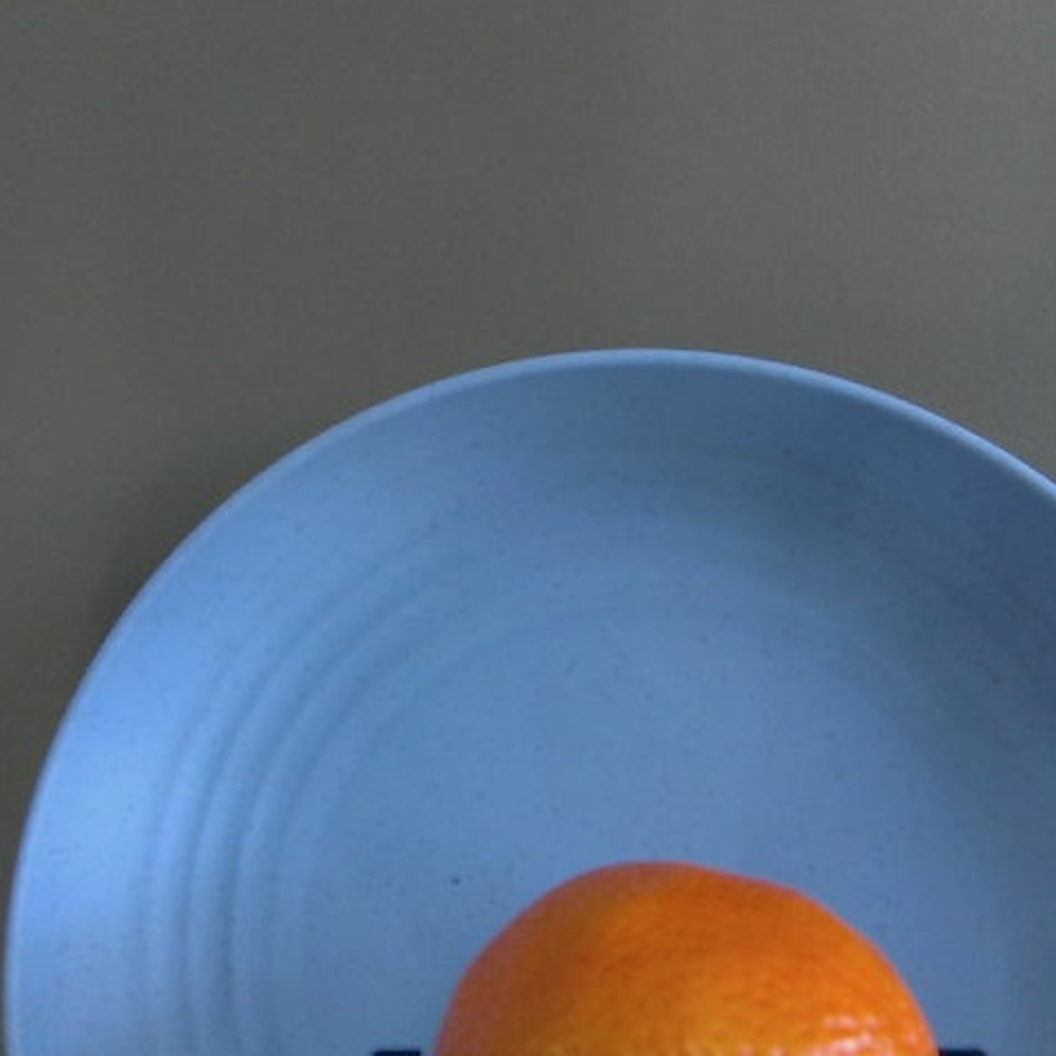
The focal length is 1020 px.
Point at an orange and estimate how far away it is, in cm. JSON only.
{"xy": [643, 957], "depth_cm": 13.5}
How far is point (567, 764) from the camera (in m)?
0.20
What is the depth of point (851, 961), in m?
0.14
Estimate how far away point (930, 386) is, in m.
0.20
